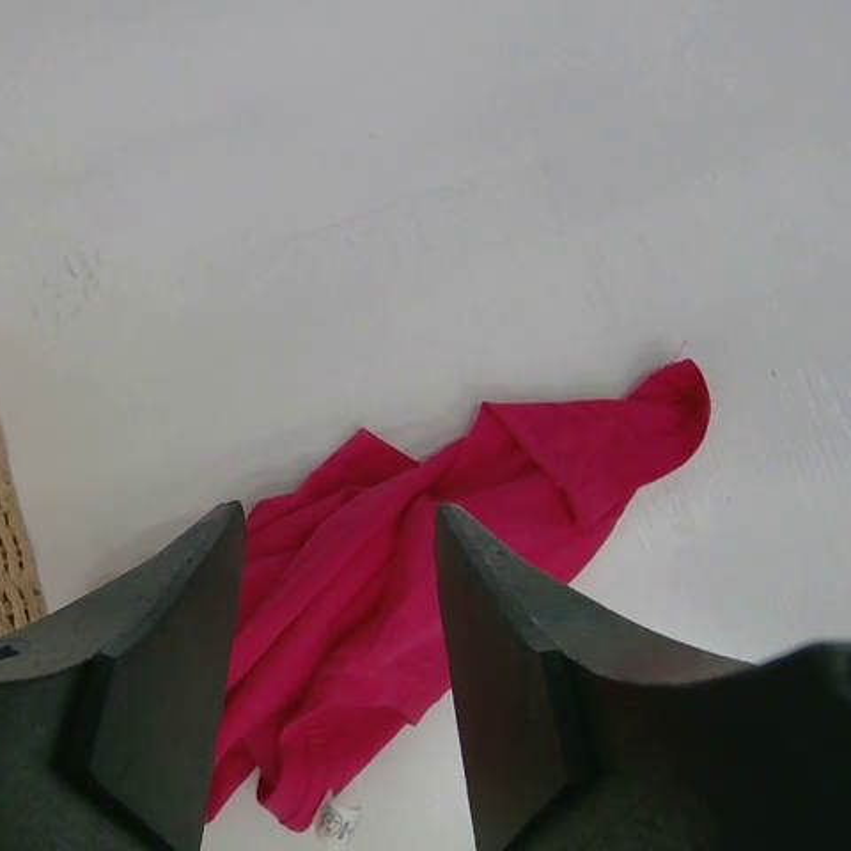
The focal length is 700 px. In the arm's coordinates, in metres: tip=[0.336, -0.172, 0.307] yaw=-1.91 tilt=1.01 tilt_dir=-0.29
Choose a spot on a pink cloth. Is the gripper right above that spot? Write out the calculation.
Pink cloth: pixel (337, 663)
Spot straight below the gripper: (372, 521)
Offset right in the picture ≈ -0.019 m
Offset up in the picture ≈ -0.077 m
Picture right, in the arm's axes = (cos(yaw), sin(yaw)) = (cos(-1.91), sin(-1.91)) = (-0.333, -0.943)
Picture up, in the arm's axes = (-sin(yaw), cos(yaw)) = (0.943, -0.333)
Move = offset right × picture right + offset up × picture up = -0.019 × (-0.333, -0.943) + (-0.077) × (0.943, -0.333) = (-0.066, 0.044) m
New position = tip + move = (0.336, -0.172) + (-0.066, 0.044) = (0.270, -0.128) m
Distance to move = √((-0.066)² + 0.044²) = 0.079 m
Lined up (within 0.02 m)? 0.079 ≥ 0.02, so no
